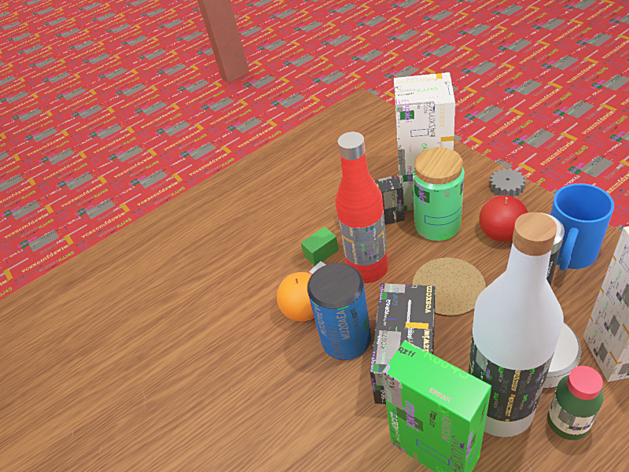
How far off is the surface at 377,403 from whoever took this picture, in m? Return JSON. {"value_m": 0.662}
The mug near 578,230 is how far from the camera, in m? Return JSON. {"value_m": 0.693}
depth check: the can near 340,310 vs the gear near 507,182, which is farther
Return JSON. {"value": "gear"}
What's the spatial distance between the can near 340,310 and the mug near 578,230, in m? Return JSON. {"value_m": 0.322}
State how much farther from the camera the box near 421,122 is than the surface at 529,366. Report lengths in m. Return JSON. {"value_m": 0.243}
